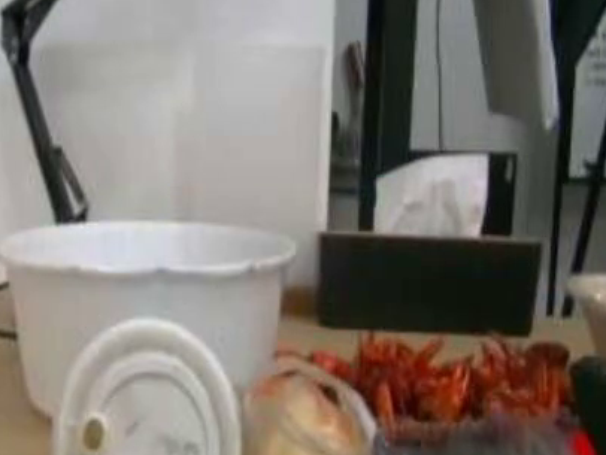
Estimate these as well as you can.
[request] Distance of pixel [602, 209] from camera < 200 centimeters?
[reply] no
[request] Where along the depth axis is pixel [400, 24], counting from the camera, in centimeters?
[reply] 99.8 centimeters
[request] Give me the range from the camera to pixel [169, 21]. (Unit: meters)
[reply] 0.877 meters
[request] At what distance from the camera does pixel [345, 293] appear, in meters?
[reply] 0.784 meters
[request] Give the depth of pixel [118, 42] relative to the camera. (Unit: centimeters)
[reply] 87.9 centimeters
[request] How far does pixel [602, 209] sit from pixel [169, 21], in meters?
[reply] 2.210 meters
